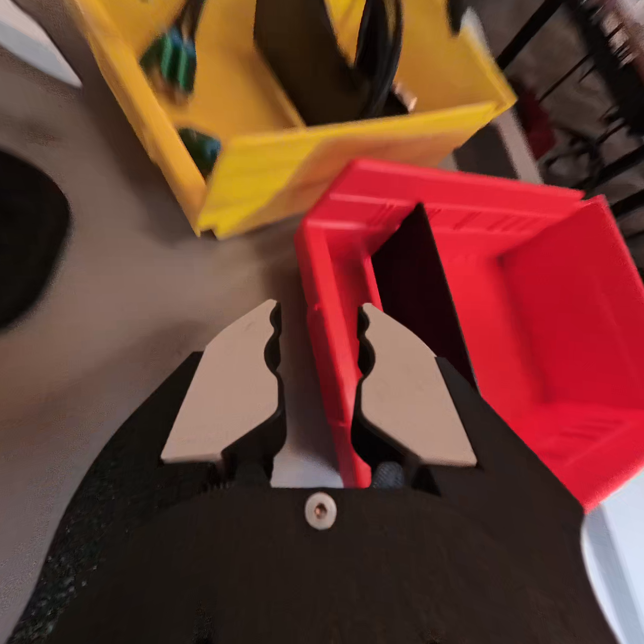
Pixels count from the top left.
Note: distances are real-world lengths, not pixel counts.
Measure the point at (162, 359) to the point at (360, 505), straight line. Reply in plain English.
I get 17.3 centimeters.

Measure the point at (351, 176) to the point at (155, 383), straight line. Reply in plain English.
I get 17.8 centimeters.

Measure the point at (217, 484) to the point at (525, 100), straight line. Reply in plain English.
I get 240.0 centimeters.

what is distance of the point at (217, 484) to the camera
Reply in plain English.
Roughly 6.4 centimeters.

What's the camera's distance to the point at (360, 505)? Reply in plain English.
5.0 centimeters or so.

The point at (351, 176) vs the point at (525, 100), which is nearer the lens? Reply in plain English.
the point at (351, 176)

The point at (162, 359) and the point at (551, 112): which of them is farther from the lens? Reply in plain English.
Looks like the point at (551, 112).

